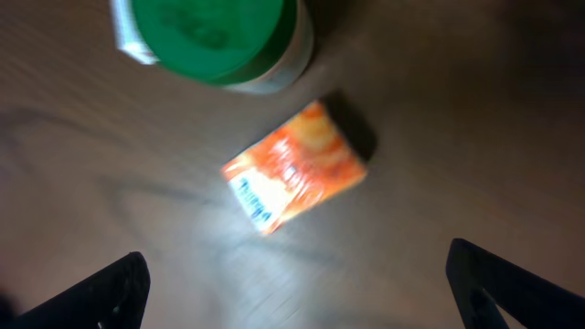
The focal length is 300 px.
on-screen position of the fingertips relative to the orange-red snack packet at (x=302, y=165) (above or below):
below
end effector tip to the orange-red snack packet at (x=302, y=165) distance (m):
0.082
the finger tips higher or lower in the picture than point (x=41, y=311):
higher
